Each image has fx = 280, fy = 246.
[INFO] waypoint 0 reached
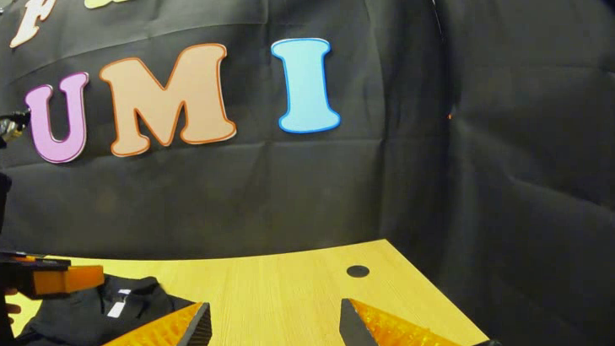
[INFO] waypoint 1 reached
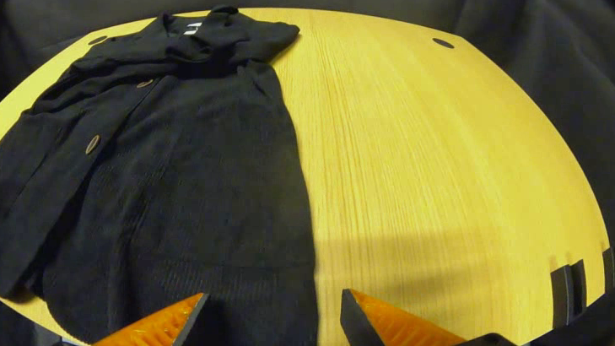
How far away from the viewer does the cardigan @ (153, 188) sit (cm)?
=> 17.6
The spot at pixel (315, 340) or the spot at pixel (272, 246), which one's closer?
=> spot at pixel (315, 340)
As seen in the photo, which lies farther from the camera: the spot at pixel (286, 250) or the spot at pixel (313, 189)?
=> spot at pixel (313, 189)
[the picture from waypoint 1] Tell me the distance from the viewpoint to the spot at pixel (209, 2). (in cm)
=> 65.4
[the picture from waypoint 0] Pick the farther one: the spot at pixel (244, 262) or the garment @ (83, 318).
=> spot at pixel (244, 262)
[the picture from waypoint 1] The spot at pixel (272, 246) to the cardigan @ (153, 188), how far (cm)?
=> 9.8
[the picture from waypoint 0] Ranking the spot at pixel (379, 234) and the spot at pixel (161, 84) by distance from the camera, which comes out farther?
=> spot at pixel (379, 234)
